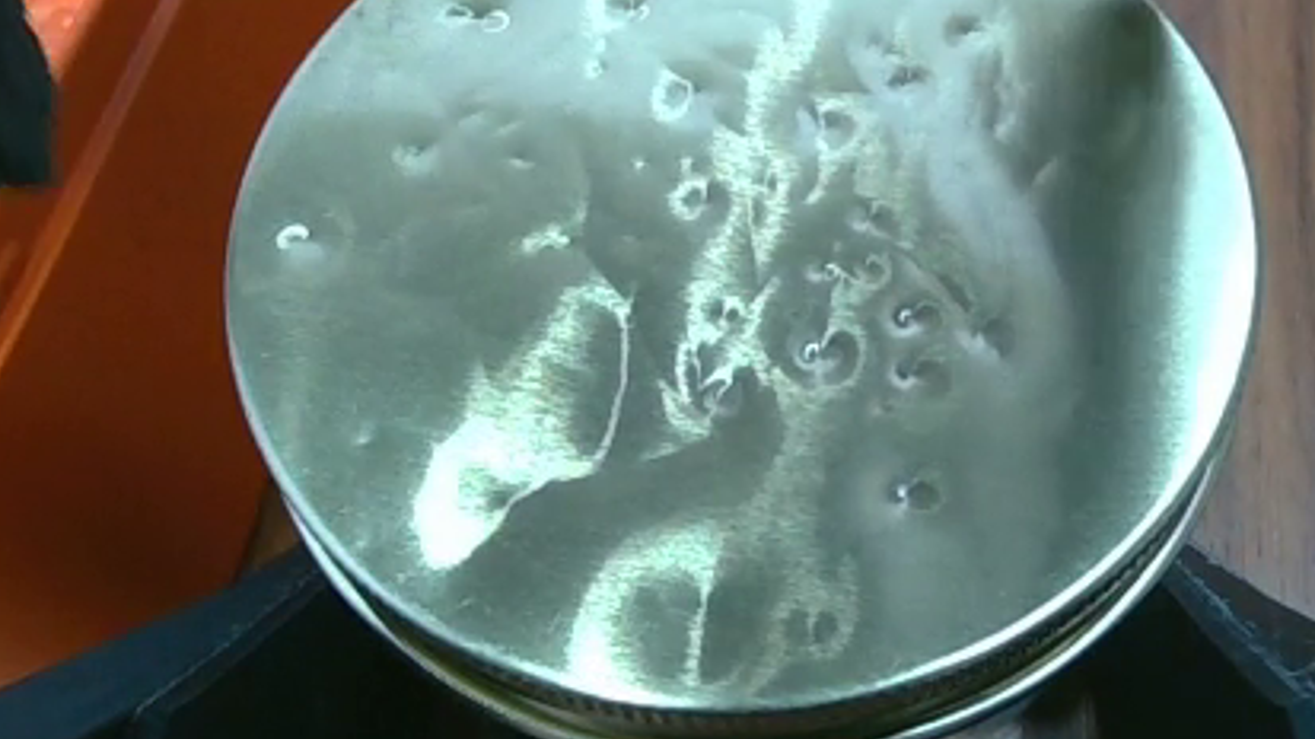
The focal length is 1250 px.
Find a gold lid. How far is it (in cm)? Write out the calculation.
Location: (740, 259)
Edge pixels: (232, 235), (1245, 347)
Apparent span = √((1245 − 232)² + (347 − 235)²) = 1019 px
Actual span ≈ 7.8 cm
Depth = focal length × actual span / apparent span = 1250 × 7.8 / 1019 = 9.6 cm
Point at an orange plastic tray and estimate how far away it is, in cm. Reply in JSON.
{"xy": [33, 476], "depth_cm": 11.3}
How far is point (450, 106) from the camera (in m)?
0.10
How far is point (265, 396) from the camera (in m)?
0.09
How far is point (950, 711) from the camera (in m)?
0.09
